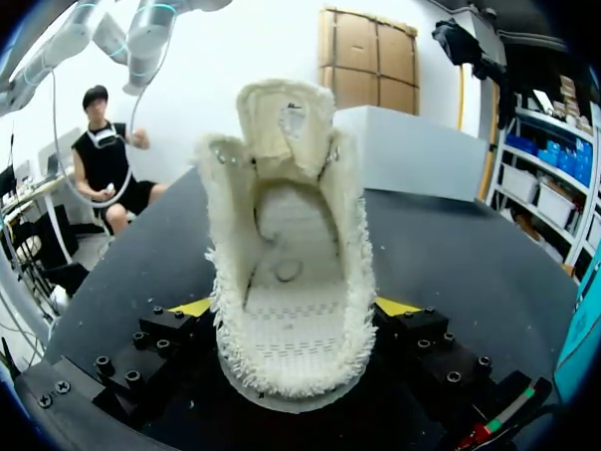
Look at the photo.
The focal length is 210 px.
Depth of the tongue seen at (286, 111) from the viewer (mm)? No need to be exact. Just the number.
139
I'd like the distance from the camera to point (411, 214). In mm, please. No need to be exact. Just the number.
267
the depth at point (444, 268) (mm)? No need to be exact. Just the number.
163
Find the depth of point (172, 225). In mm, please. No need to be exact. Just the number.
214
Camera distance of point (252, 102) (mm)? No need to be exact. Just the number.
133
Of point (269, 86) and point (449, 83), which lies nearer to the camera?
point (269, 86)
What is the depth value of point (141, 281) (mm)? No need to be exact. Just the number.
131
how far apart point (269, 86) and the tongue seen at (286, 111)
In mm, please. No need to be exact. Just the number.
24
